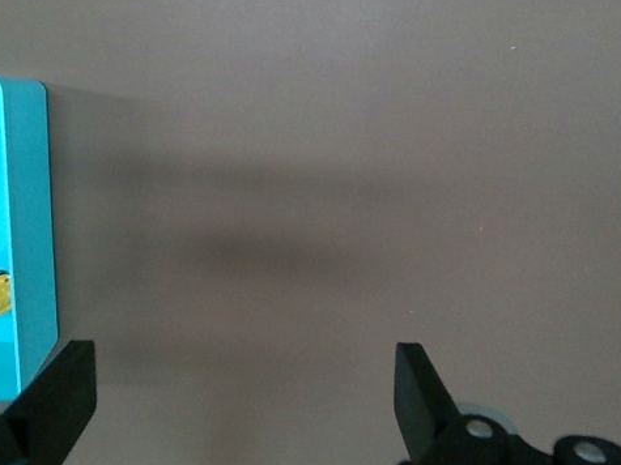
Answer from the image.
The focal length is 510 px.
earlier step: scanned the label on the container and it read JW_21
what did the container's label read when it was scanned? the label read JW_21.
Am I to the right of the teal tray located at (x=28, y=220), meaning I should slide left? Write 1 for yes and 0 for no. 1
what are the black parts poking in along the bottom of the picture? they look like the fingers of the robot's gripper.
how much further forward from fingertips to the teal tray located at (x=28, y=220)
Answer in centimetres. around 32.4 centimetres
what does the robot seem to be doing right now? it's probably moving something into or out of a container, though the photo doesn't show enough to be sure.
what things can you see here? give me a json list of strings ["blue bin", "yellow object", "black gripper fingers", "grey surface"]
